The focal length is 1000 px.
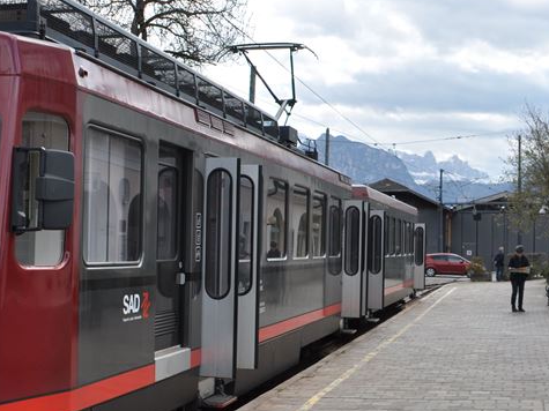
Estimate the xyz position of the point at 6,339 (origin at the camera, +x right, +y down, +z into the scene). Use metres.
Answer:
(-1.56, 0.78, 5.69)

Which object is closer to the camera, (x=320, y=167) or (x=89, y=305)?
(x=89, y=305)

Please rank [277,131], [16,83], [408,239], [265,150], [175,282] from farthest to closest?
1. [408,239]
2. [277,131]
3. [265,150]
4. [175,282]
5. [16,83]

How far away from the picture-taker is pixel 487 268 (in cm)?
7094

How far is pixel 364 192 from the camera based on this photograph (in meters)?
19.3

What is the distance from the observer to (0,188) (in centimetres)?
573

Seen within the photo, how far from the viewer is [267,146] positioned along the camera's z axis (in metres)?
11.8

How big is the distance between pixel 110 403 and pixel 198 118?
10.2 ft

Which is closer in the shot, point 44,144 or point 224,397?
point 44,144

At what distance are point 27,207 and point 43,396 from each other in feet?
3.87

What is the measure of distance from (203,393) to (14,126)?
13.8ft

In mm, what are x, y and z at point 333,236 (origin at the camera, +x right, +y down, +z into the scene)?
(921, 489, 16115)

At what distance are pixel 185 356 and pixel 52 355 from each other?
103 inches

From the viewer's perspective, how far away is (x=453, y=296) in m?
33.6

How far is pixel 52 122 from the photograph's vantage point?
20.6 ft

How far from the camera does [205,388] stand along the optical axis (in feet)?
30.6

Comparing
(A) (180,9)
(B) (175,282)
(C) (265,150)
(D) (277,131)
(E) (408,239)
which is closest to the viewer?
(B) (175,282)

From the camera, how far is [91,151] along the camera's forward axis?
6742 mm

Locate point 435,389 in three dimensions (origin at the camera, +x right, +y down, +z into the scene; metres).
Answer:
(1.91, 2.21, 12.20)

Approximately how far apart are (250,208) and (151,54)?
2289 millimetres

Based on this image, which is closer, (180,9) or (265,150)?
(265,150)

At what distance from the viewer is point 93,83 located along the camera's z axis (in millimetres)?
6697

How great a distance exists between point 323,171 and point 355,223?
2.93 metres
